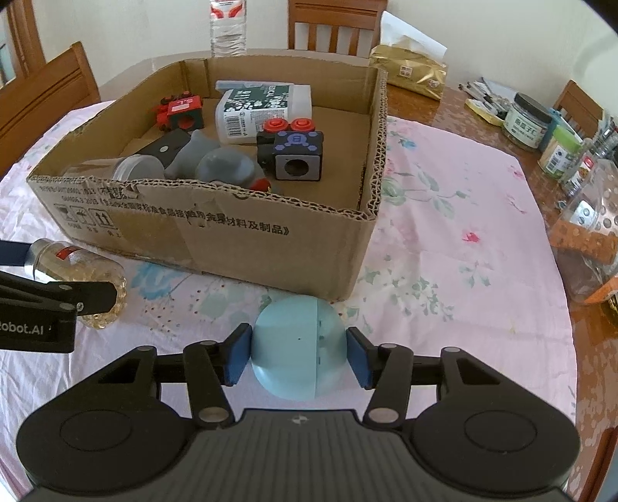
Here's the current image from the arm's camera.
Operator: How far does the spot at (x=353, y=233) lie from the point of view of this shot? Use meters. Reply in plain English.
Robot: The spot at (x=353, y=233) lies at roughly 0.119 m from the camera.
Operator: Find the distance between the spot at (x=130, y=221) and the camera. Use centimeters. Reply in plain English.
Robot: From where the picture was taken, the spot at (x=130, y=221) is about 15.0 cm away.
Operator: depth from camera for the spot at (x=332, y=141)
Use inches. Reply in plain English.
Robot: The estimated depth of the spot at (x=332, y=141) from the camera is 10.1 in.
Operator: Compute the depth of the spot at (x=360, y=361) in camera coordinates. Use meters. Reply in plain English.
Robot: The spot at (x=360, y=361) appears at a camera distance of 0.106 m.
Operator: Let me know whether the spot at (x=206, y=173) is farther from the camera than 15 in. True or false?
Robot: False.
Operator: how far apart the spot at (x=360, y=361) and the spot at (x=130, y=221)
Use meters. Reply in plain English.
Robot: Straight-line distance, the spot at (x=360, y=361) to the spot at (x=130, y=221): 0.147 m.
